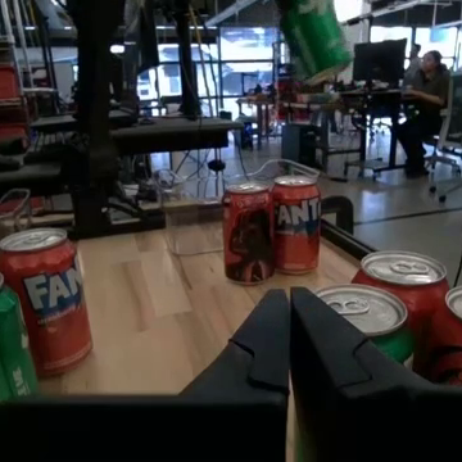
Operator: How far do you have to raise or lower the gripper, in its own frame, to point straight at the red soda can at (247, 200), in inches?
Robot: down: 3.2
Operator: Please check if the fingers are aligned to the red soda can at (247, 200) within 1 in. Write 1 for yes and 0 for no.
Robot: 0
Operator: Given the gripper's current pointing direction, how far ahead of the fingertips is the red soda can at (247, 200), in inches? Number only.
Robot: 15.1
